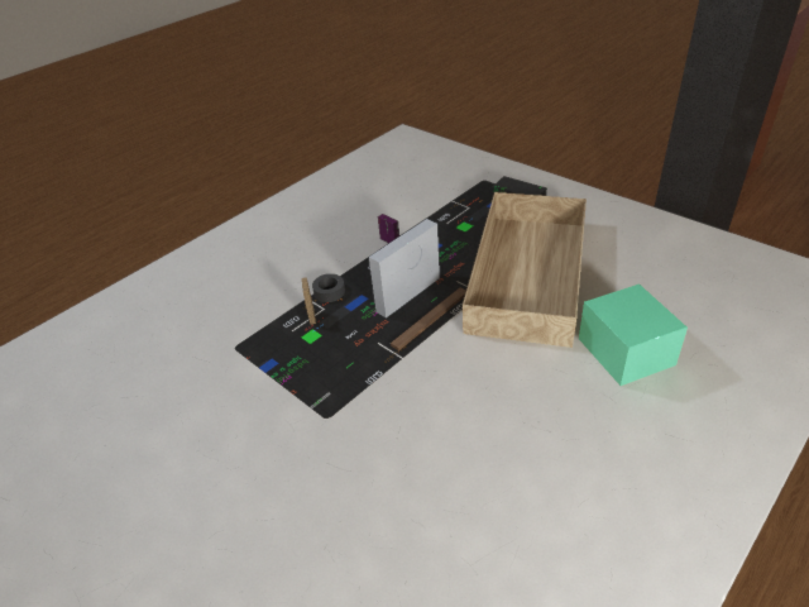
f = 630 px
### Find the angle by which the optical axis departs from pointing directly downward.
49 degrees

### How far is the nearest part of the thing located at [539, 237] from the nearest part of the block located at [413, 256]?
6.3cm

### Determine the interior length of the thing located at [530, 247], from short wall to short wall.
31.2cm

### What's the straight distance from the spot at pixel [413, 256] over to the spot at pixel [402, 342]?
14.0cm

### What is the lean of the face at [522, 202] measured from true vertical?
0 degrees

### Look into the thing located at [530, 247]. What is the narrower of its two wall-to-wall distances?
15.7cm

